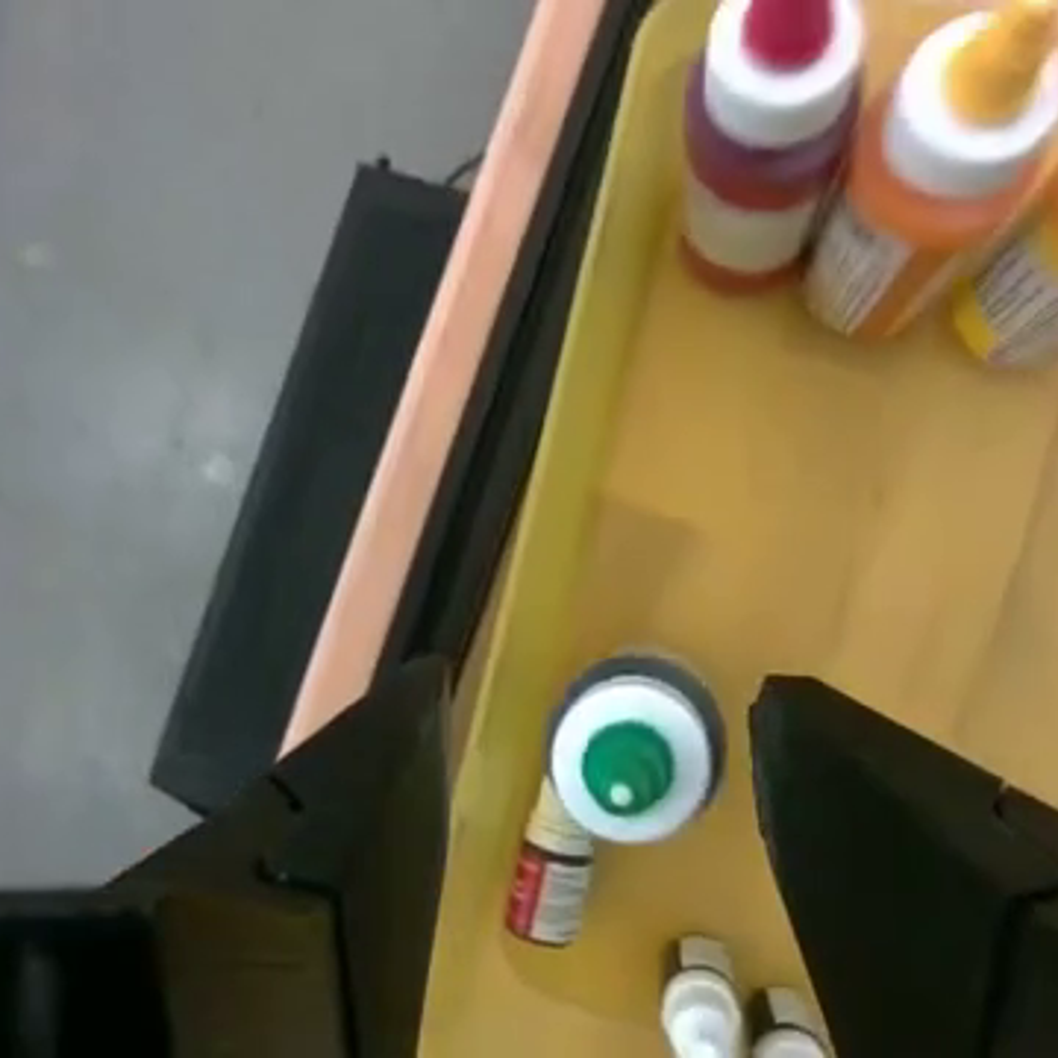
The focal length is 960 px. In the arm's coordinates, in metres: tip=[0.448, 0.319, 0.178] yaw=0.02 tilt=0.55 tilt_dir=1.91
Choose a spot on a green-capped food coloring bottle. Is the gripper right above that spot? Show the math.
Green-capped food coloring bottle: at (627, 771)
Going straight down, the gripper lands at: (647, 704)
Gap right in the picture ≈ -0.003 m
Gap up in the picture ≈ -0.011 m
Picture right, in the arm's axes = (cos(yaw), sin(yaw)) = (cos(0.02), sin(0.02)) = (1.000, 0.020)
Picture up, in the arm's axes = (-sin(yaw), cos(yaw)) = (-0.020, 1.000)
Move = gap right × picture right + gap up × picture up = -0.003 × (1.000, 0.020) + (-0.011) × (-0.020, 1.000) = (-0.003, -0.011) m
Goal = tip + move = (0.448, 0.319) + (-0.003, -0.011) = (0.445, 0.308) m
Length of the move = √((-0.003)² + (-0.011)²) = 0.011 m
Lined up (within 0.02 m)? 0.011 < 0.02, so yes
